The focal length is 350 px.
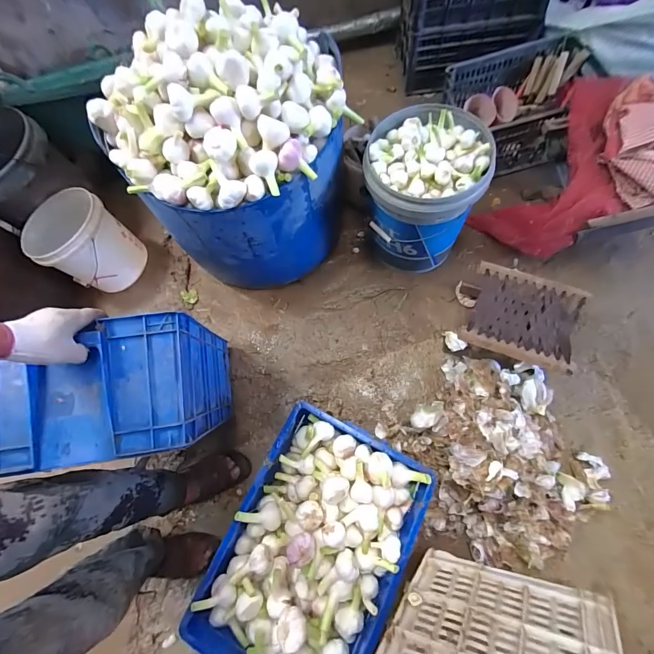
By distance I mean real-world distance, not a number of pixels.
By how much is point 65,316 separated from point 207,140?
443 millimetres

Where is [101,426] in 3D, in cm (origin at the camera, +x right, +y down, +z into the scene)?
(-35.3, 15.7, 54.7)

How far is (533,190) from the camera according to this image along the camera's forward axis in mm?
1213

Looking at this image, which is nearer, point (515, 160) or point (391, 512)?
point (391, 512)

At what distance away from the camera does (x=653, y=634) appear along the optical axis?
2.809 ft

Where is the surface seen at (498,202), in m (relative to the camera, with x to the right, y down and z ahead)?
(0.605, -0.441, 1.230)

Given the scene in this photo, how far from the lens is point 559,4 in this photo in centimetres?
120.8

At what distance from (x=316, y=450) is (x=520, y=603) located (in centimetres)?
45.0

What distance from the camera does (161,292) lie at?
116.5 centimetres

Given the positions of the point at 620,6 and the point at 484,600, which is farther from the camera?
the point at 620,6

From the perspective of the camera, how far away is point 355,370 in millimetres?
1056

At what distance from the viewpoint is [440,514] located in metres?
0.888

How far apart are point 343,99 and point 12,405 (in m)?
0.851

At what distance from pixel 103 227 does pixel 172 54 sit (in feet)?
1.877

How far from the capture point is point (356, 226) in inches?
48.84

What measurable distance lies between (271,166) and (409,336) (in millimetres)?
629

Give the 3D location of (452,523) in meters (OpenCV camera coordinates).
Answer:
(0.324, 0.506, 0.899)

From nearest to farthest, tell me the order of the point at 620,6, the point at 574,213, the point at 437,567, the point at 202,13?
the point at 437,567, the point at 202,13, the point at 574,213, the point at 620,6

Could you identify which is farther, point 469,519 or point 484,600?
point 469,519

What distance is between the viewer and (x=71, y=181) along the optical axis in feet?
3.571

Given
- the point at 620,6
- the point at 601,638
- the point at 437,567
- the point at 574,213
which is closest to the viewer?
the point at 601,638

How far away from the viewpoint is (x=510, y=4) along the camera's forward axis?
114.1 cm

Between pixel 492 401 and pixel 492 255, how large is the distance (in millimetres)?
481
